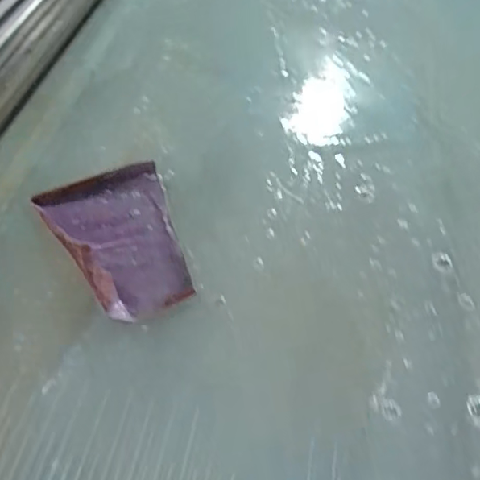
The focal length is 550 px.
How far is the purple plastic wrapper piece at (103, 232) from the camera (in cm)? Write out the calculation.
Endpoints: (91, 177), (139, 319)
True size: about 16.0 cm
Size in the image = sqrt((139 - 91)^2 + (319 - 177)^2) = 150 px
Distance = focal length * true size / size in the image = 550 * 16.0 / 150 = 58.7 cm
